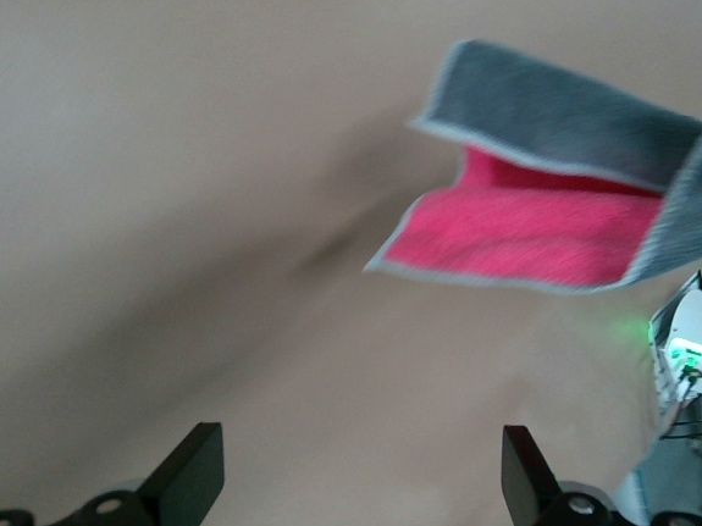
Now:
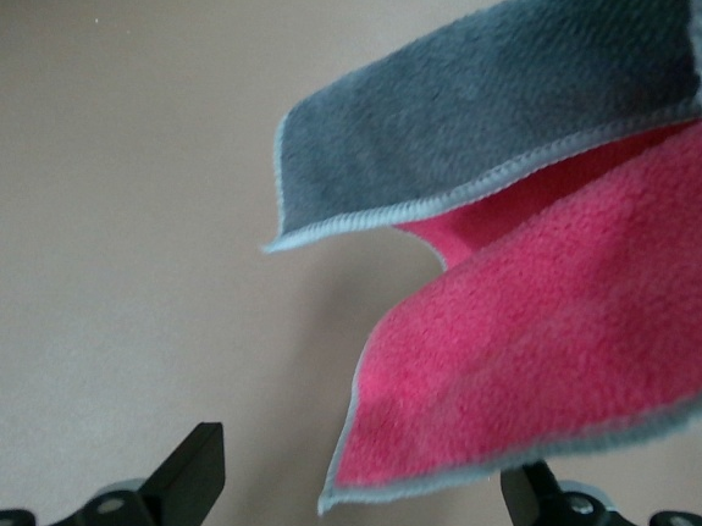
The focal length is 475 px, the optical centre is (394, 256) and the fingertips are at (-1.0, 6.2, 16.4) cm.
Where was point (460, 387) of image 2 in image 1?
[490, 245]
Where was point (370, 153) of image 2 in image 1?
[512, 110]
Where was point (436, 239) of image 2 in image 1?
[474, 163]
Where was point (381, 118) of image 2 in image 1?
[529, 101]
